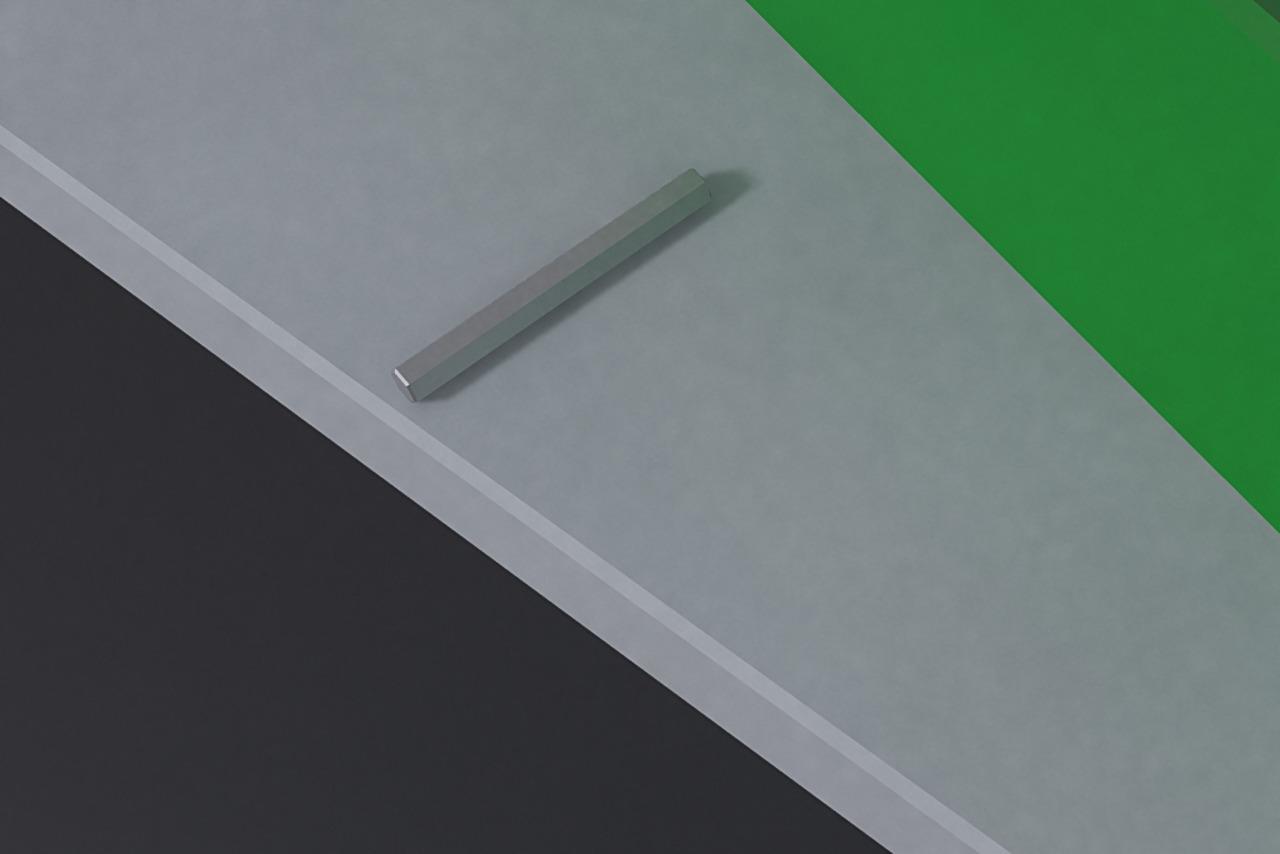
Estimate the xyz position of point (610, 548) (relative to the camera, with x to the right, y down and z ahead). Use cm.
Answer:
(-0.4, 1.8, 25.9)

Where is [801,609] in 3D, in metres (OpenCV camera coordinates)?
(0.023, 0.026, 0.255)

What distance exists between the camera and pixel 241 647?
101.6cm

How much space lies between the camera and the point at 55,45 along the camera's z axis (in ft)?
0.982

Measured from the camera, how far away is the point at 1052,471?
10.42 inches

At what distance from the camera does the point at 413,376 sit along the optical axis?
0.868 ft

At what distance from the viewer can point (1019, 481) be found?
264mm

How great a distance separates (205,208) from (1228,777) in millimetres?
175

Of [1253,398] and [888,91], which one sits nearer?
[1253,398]

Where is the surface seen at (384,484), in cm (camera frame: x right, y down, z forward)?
(-15.1, 3.4, 106.1)

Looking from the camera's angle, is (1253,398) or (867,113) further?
(867,113)

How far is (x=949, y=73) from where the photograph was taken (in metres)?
0.264

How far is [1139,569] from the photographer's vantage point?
258mm

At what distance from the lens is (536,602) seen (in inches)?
40.48

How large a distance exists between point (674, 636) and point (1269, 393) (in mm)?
89

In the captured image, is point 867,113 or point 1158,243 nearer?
point 1158,243

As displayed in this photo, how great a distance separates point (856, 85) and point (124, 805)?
799mm

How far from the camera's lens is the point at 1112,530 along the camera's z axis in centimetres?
26.0

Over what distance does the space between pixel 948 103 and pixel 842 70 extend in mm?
27

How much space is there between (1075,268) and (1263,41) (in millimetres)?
63
